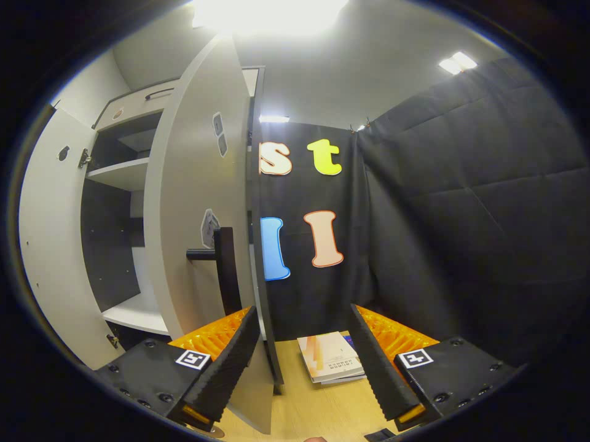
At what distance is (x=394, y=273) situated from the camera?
2.766ft

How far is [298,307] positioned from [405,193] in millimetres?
825

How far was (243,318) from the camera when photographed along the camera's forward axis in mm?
126

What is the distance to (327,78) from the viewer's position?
0.956m

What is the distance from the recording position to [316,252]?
96.4 cm

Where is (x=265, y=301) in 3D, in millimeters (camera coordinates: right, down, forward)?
(-58, 174, 343)

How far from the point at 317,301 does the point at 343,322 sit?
10.03 inches

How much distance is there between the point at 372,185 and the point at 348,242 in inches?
15.34

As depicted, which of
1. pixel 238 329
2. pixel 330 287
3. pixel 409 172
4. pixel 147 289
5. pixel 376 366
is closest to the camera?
pixel 376 366

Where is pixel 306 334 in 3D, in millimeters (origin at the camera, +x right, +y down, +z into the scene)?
(60, 695, 898)

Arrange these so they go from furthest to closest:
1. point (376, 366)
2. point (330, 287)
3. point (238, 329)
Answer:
1. point (330, 287)
2. point (238, 329)
3. point (376, 366)

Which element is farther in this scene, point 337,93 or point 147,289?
point 337,93

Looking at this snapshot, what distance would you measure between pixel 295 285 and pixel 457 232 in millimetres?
775

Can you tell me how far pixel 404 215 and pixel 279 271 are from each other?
64.5 centimetres

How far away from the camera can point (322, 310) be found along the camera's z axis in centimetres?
94.0

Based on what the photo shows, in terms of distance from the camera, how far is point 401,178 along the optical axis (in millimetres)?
837

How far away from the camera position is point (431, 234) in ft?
2.237

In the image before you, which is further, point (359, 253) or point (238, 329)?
point (359, 253)

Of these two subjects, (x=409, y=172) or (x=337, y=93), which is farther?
(x=337, y=93)

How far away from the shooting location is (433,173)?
0.663 m

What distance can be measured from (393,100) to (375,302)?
4.537 feet

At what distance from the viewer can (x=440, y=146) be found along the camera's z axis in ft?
1.981

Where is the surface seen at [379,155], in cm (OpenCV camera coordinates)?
(47.0, -42.4, 97.3)
